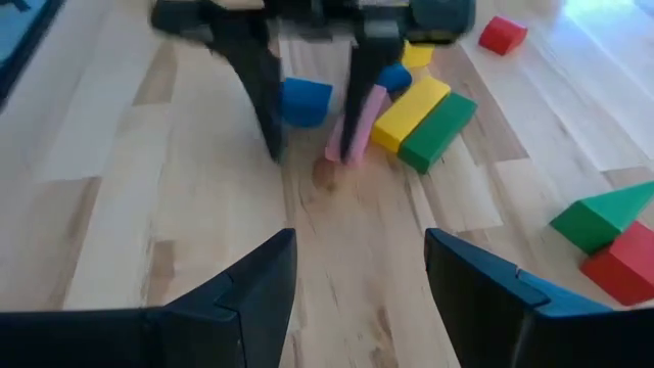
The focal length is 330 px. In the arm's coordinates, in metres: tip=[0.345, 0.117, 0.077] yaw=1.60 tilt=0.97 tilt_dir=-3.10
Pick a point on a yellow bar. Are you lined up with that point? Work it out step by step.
Yellow bar: at (411, 110)
Where the gripper would land if lowered straight down: (355, 311)
Offset right in the image ~ 0.047 m
Offset up in the image ~ 0.143 m
Image right, in the arm's axes = (cos(yaw), sin(yaw)) = (cos(1.60), sin(1.60)) = (-0.029, 1.000)
Image up, in the arm's axes = (-sin(yaw), cos(yaw)) = (-1.000, -0.029)
Move = offset right * image right + offset up * image up = 0.047 * (-0.029, 1.000) + 0.143 * (-1.000, -0.029) = (-0.144, 0.043) m
Goal = tip + move = (0.345, 0.117) + (-0.144, 0.043) = (0.201, 0.160) m
Length of the move = sqrt((-0.144)**2 + 0.043**2) = 0.150 m
Lined up (within 0.02 m)? 0.150 >= 0.02, so no
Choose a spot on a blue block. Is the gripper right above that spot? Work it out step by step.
Blue block: at (305, 100)
Where the gripper would land if lowered straight down: (355, 311)
Offset right in the image ~ -0.033 m
Offset up in the image ~ 0.144 m
Image right, in the arm's axes = (cos(yaw), sin(yaw)) = (cos(1.60), sin(1.60)) = (-0.029, 1.000)
Image up, in the arm's axes = (-sin(yaw), cos(yaw)) = (-1.000, -0.029)
Move = offset right * image right + offset up * image up = -0.033 * (-0.029, 1.000) + 0.144 * (-1.000, -0.029) = (-0.143, -0.037) m
Goal = tip + move = (0.345, 0.117) + (-0.143, -0.037) = (0.202, 0.080) m
Length of the move = sqrt((-0.143)**2 + (-0.037)**2) = 0.148 m
Lined up (within 0.02 m)? 0.148 >= 0.02, so no
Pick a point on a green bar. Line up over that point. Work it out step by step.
Green bar: at (437, 131)
Where the gripper would land if lowered straight down: (355, 311)
Offset right in the image ~ 0.064 m
Offset up in the image ~ 0.122 m
Image right, in the arm's axes = (cos(yaw), sin(yaw)) = (cos(1.60), sin(1.60)) = (-0.029, 1.000)
Image up, in the arm's axes = (-sin(yaw), cos(yaw)) = (-1.000, -0.029)
Move = offset right * image right + offset up * image up = 0.064 * (-0.029, 1.000) + 0.122 * (-1.000, -0.029) = (-0.124, 0.060) m
Goal = tip + move = (0.345, 0.117) + (-0.124, 0.060) = (0.221, 0.177) m
Length of the move = sqrt((-0.124)**2 + 0.060**2) = 0.138 m
Lined up to begin with (within 0.02 m)? 0.138 >= 0.02, so no
